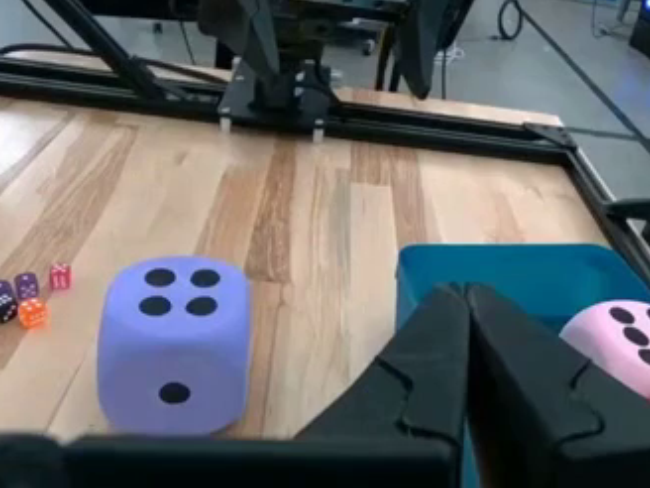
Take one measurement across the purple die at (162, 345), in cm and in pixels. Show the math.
True span ≈ 7.8 cm
Endpoints: (98, 345), (248, 345)
Span in the image = 248 − 98 = 150 px
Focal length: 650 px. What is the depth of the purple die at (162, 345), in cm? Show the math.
Depth = focal length × true span ÷ span in the image = 650 × 7.8 ÷ 150 = 33.8 cm
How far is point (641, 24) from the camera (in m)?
4.702
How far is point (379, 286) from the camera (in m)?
0.539
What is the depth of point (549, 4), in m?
5.554
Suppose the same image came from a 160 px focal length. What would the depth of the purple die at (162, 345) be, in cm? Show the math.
Depth = focal length × true span ÷ span in the image = 160 × 7.8 ÷ 150 = 8.3 cm
